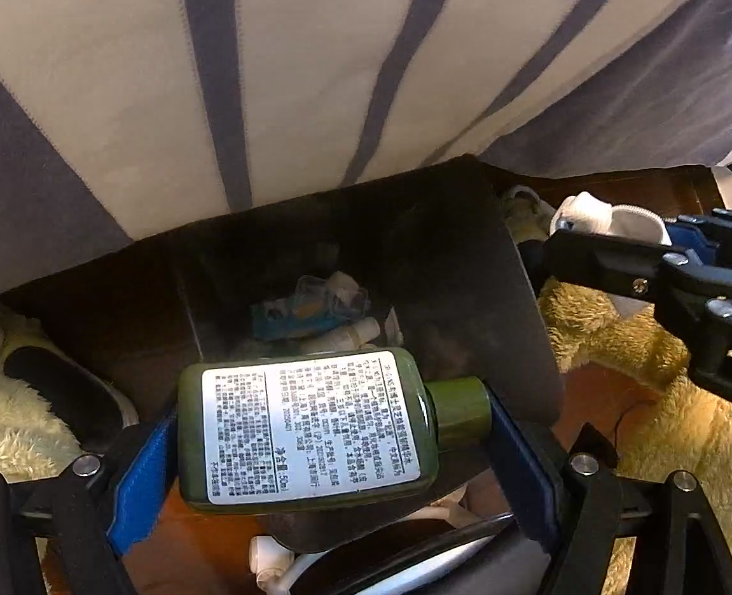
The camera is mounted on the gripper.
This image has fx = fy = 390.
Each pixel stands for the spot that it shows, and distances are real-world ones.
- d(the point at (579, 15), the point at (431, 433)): 13.0 centimetres.
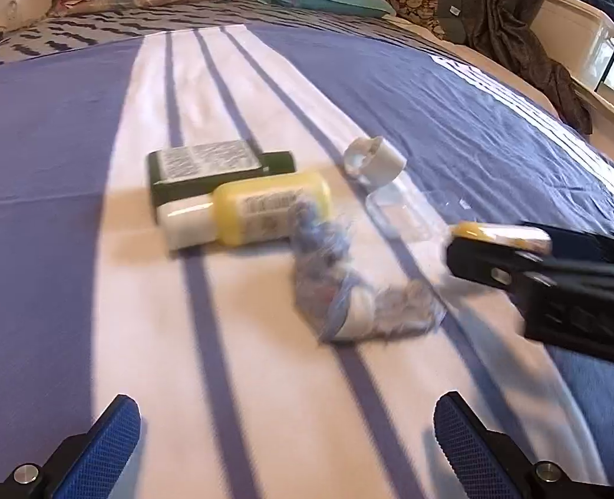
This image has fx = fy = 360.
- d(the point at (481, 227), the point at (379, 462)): 11.2 centimetres.
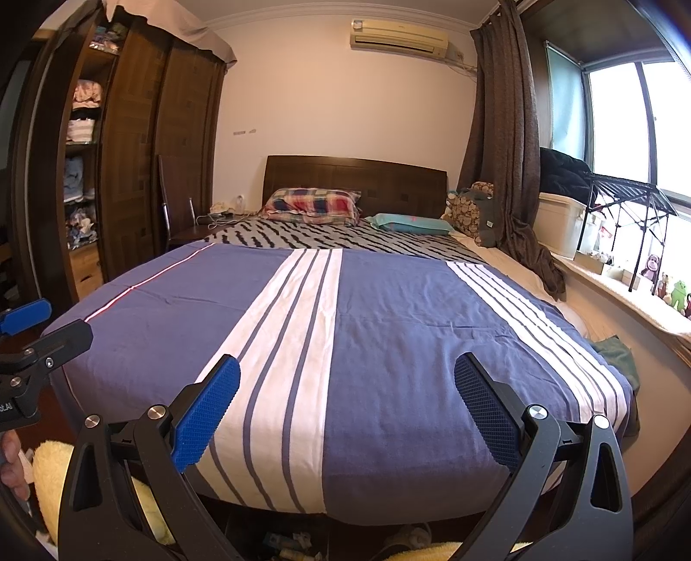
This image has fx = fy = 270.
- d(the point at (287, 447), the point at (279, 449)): 1.1 centimetres.
